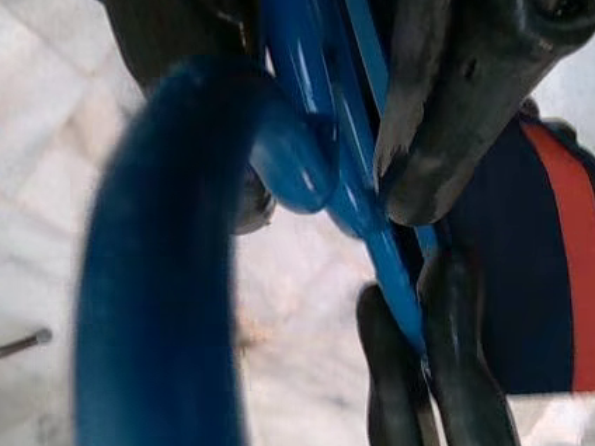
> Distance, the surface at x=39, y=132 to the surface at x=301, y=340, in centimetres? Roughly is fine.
approx. 57 centimetres
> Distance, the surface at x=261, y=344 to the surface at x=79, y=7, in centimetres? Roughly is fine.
approx. 63 centimetres
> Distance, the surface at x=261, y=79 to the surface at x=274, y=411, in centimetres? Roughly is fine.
approx. 107 centimetres
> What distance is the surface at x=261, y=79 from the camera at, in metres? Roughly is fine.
approx. 0.07 metres
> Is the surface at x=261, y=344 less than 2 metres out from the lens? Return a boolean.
true
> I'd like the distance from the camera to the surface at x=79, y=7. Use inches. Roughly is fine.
approx. 33 inches
